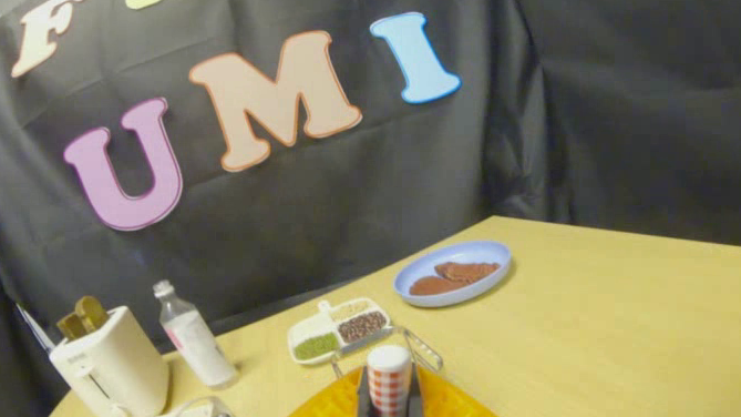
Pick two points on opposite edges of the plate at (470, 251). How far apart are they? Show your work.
True span ≈ 20.8 cm
Edge pixels: (394, 289), (510, 260)
Apparent span = √((510 - 394)² + (289 - 260)²) = 120 px
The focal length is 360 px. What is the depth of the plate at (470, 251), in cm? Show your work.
Distance from the camera = focal length × true span / apparent span = 360 × 20.8 / 120 = 62.4 cm
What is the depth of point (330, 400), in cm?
10.7
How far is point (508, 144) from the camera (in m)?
1.005
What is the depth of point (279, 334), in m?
0.602
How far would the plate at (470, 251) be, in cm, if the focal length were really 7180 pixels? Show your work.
Distance from the camera = focal length × true span / apparent span = 7180 × 20.8 / 120 = 1244.5 cm
